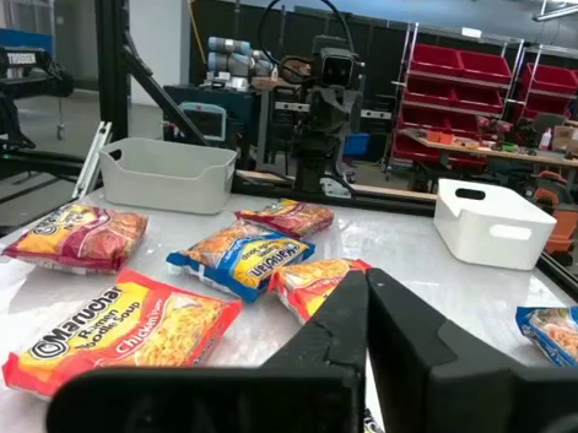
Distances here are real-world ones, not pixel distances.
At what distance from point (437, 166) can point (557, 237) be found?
1018 mm

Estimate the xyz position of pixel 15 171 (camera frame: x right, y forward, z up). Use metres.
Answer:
(-0.506, 0.778, 0.085)

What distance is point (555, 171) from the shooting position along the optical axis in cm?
305.7

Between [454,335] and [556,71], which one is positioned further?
[556,71]

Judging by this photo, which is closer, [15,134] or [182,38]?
[15,134]

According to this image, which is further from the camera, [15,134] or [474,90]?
[474,90]

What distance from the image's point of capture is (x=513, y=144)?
3.176 meters

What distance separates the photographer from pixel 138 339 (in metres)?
0.308

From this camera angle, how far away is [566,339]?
0.352m

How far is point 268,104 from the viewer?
2819 millimetres

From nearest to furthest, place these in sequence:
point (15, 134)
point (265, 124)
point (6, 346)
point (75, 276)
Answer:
point (6, 346) < point (75, 276) < point (15, 134) < point (265, 124)

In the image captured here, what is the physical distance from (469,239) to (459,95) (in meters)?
4.107

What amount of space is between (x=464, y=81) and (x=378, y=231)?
4042 mm

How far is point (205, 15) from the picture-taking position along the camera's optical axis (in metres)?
4.435

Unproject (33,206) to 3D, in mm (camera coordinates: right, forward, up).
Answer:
(-1691, 2779, 66)

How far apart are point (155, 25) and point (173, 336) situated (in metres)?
4.717

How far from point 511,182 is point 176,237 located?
3.075 metres

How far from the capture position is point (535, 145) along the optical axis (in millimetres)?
3207

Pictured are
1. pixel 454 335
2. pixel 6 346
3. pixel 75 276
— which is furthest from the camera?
pixel 75 276

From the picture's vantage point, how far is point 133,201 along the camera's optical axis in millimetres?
632

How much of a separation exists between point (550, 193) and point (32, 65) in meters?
3.038

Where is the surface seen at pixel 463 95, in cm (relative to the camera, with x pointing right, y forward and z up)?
(187.5, 410.8, 130.8)

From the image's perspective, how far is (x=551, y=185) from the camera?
2758 millimetres
